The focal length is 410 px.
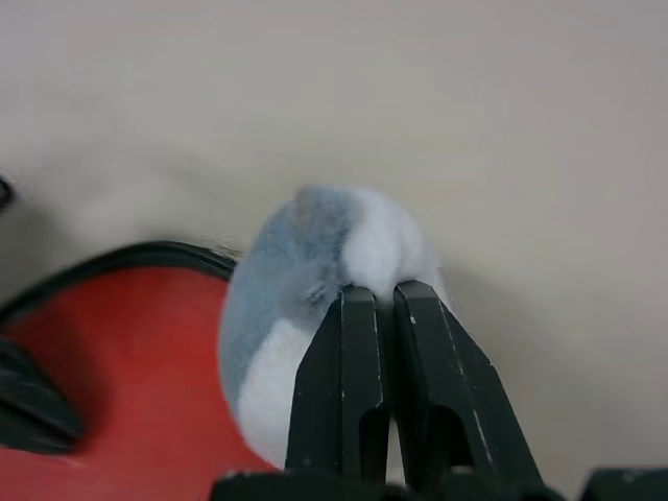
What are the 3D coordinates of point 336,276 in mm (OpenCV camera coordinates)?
(2, 6, 91)

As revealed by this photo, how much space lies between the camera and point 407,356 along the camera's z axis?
70 millimetres

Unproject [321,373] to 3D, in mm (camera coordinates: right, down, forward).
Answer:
(-1, 20, 66)

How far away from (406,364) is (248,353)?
0.044 m

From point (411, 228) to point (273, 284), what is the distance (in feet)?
0.118

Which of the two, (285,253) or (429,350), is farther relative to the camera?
(285,253)

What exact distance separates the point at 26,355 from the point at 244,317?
10.6cm

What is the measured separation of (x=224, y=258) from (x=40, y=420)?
88 millimetres

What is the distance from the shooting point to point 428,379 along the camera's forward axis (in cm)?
6.2

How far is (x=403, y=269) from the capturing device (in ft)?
0.302

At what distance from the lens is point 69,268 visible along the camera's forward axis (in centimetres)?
18.8

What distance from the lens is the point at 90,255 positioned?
0.202 m

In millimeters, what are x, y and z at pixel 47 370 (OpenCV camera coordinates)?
(-115, 49, 166)

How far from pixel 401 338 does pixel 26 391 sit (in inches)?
5.67

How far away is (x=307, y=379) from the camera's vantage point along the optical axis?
0.216 feet

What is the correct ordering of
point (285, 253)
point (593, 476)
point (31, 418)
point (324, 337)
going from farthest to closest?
point (31, 418), point (285, 253), point (324, 337), point (593, 476)

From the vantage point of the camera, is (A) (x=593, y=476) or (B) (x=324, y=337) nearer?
(A) (x=593, y=476)

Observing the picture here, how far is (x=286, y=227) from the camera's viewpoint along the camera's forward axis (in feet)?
0.353

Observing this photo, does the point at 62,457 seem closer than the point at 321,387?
No

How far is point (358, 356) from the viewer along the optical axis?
6.6 centimetres

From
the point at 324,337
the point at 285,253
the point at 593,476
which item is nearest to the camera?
the point at 593,476

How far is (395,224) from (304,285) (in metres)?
0.025

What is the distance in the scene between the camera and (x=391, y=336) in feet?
0.273
